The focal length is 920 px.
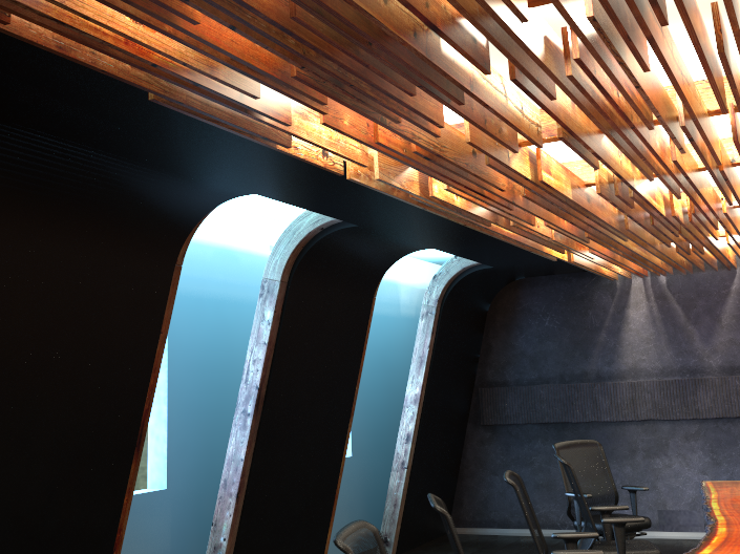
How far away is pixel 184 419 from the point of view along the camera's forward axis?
8.08 meters

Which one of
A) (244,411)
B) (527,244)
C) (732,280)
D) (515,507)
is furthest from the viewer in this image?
(515,507)

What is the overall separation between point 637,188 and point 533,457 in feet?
20.4

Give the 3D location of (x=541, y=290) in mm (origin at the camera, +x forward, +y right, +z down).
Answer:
(11554, 2133, 153)

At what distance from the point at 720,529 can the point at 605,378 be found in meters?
5.27

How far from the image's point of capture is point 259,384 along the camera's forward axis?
743cm

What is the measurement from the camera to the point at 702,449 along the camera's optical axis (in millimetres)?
10590

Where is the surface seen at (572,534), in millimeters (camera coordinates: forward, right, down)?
(6025, 1280, 1613)

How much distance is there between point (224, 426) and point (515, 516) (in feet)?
14.7

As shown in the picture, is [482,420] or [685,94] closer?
[685,94]

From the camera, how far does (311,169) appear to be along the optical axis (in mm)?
5378

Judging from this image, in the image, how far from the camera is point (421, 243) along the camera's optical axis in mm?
8341

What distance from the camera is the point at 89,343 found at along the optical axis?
562 centimetres

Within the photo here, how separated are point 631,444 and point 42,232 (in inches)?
310

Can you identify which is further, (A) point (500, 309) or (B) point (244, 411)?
(A) point (500, 309)

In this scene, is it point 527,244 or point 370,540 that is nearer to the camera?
point 370,540

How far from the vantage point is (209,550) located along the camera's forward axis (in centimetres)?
749

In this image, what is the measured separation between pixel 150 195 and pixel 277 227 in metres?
4.19

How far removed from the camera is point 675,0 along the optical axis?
9.41ft

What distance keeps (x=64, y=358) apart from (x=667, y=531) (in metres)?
7.69

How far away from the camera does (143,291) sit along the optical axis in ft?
19.5

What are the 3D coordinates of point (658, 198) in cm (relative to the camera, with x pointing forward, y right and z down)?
(661, 208, -57)

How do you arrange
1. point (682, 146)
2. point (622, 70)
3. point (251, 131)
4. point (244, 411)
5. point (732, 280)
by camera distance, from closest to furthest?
point (622, 70), point (251, 131), point (682, 146), point (244, 411), point (732, 280)
